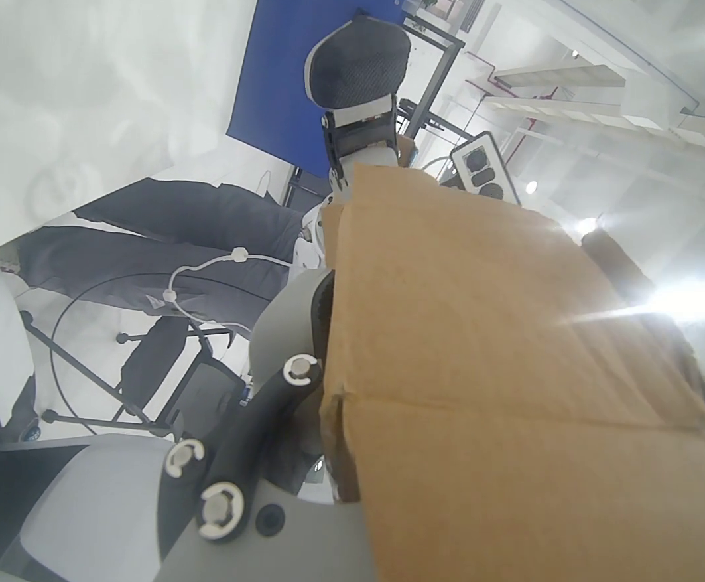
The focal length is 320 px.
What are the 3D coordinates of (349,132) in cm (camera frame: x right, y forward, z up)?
(-0.2, 19.9, 9.8)

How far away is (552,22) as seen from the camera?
169.23 inches

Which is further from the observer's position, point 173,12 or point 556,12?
point 556,12

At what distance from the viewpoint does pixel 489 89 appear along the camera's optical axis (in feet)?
21.496

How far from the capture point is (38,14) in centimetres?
17.0

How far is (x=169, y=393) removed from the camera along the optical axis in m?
1.598

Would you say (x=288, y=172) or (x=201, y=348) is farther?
(x=288, y=172)

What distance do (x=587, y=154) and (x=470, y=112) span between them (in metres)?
2.402

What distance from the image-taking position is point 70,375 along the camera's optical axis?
130.1 centimetres

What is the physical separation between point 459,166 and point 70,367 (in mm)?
1718

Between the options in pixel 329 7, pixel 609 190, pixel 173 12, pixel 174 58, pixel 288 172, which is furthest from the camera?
pixel 609 190

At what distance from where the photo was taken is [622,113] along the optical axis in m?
4.584

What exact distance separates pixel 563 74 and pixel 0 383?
25.164 ft

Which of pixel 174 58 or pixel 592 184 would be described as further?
pixel 592 184

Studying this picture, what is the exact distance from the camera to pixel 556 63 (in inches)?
218.75

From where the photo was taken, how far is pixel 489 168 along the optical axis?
244 millimetres

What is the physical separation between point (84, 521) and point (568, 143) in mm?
7760

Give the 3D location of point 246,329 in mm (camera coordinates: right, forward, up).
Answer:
(-264, 780, -95)

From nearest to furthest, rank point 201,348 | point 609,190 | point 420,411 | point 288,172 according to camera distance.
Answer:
point 420,411 → point 201,348 → point 288,172 → point 609,190

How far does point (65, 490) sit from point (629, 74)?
689.9cm

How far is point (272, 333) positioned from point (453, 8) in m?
7.522

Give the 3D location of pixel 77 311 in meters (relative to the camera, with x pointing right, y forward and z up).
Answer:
(-1.217, 1.321, -0.089)

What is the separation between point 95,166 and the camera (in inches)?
10.88
